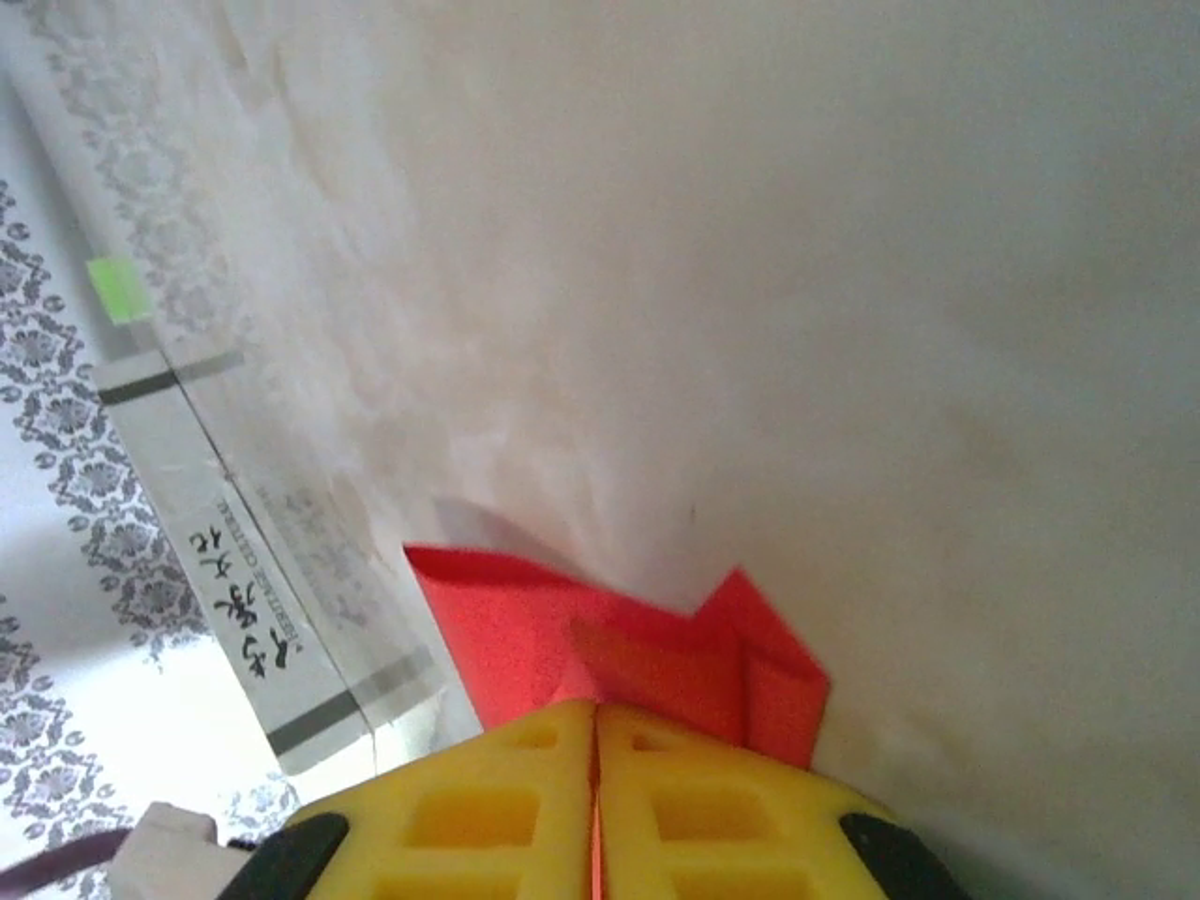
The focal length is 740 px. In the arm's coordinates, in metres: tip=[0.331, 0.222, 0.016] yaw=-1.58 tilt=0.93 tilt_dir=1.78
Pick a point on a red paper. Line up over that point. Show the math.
Red paper: at (535, 638)
Going straight down, the gripper lands at: (643, 710)
Offset right in the image ~ -0.015 m
Offset up in the image ~ 0.005 m
Image right, in the arm's axes = (cos(yaw), sin(yaw)) = (cos(-1.58), sin(-1.58)) = (-0.009, -1.000)
Image up, in the arm's axes = (-sin(yaw), cos(yaw)) = (1.000, -0.009)
Move = offset right * image right + offset up * image up = -0.015 * (-0.009, -1.000) + 0.005 * (1.000, -0.009) = (0.005, 0.015) m
Target = tip + move = (0.331, 0.222) + (0.005, 0.015) = (0.336, 0.237) m
Length of the move = sqrt(0.005**2 + 0.015**2) = 0.016 m
Already lined up (within 0.02 m)? 0.016 < 0.02, so yes
